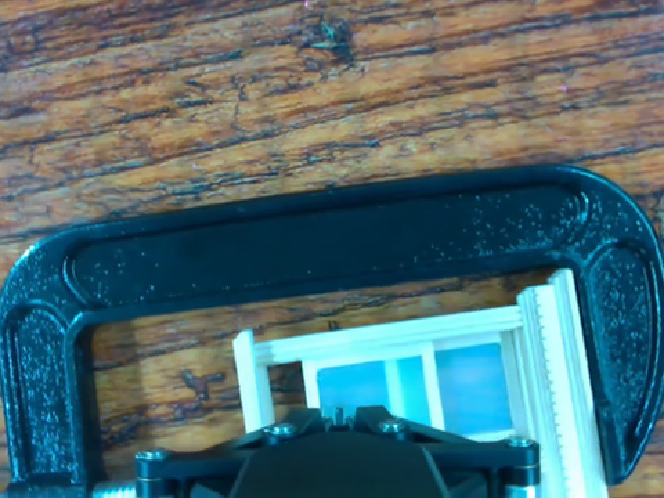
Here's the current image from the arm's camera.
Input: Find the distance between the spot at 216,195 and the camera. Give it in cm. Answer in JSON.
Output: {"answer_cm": 29.3}
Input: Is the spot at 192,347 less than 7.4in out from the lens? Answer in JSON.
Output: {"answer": false}
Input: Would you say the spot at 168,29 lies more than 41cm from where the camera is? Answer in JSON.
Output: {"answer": false}
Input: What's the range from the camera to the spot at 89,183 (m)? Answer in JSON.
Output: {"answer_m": 0.296}
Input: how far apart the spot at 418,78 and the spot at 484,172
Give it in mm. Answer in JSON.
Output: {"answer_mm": 54}
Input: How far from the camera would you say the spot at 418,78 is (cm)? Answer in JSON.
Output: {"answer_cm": 29.0}
